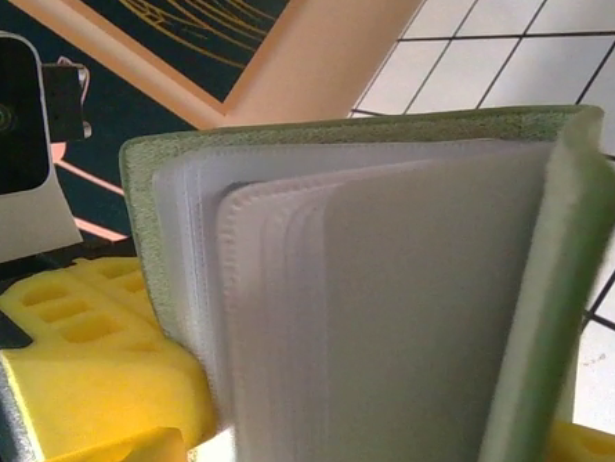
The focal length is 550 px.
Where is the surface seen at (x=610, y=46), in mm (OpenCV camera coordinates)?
(224, -137, 394)

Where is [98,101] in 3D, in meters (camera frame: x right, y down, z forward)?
(-0.232, -0.144, 0.628)

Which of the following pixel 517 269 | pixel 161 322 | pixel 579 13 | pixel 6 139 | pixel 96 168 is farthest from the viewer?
pixel 96 168

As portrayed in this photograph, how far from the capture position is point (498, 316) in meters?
0.074

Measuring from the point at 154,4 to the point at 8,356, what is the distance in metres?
0.605

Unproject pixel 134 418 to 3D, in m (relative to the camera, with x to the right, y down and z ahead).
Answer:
(-0.029, 0.032, 0.093)

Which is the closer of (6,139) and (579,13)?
(6,139)

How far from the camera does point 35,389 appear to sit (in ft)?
0.313

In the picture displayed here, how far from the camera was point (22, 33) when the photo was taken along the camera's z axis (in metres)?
0.586

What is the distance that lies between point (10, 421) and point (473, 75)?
48.6cm

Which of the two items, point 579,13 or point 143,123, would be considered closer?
point 579,13

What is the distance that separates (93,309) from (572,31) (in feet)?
1.470

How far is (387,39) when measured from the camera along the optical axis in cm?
68.4

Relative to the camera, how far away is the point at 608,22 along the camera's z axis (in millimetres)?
407

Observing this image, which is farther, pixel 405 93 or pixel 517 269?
pixel 405 93

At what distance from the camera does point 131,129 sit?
0.648m

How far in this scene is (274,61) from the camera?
0.691 m

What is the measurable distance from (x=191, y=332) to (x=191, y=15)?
622mm

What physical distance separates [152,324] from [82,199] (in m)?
0.591

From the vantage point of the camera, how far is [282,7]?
2.234ft

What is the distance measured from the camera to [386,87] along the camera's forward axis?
0.621 meters

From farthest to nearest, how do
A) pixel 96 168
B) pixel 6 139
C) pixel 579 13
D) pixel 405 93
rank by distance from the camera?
pixel 96 168 > pixel 405 93 > pixel 579 13 > pixel 6 139
